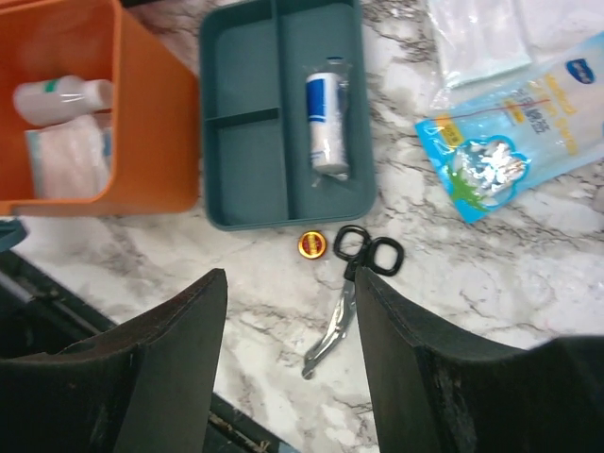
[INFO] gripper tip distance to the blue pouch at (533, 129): 25.1 centimetres
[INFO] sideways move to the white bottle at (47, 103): 25.5 centimetres left
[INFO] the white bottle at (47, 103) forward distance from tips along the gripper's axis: 26.0 centimetres
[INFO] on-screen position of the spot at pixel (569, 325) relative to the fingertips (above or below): below
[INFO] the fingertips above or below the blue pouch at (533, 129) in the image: below
